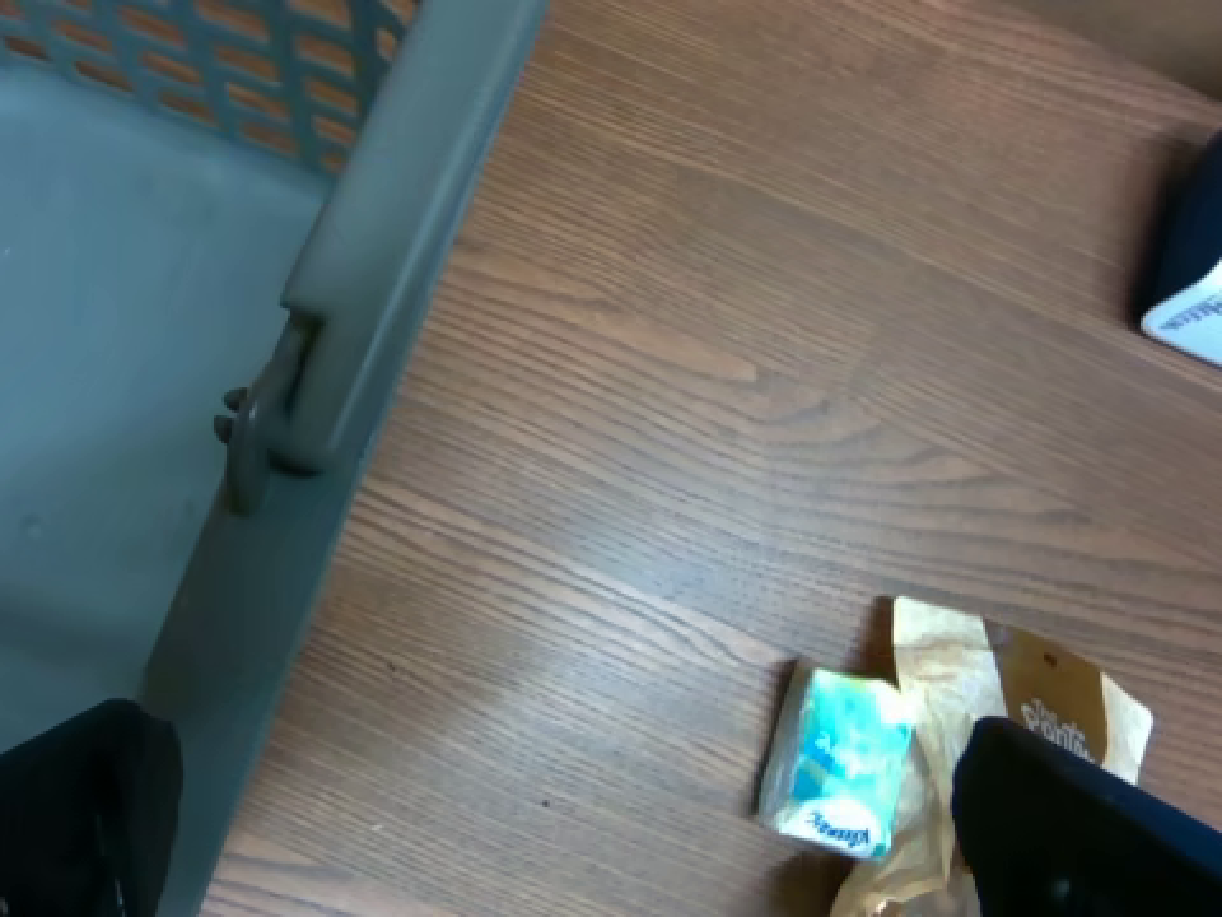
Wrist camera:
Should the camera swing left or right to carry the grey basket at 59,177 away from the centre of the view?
Right.
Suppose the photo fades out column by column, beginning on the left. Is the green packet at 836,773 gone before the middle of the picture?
No.
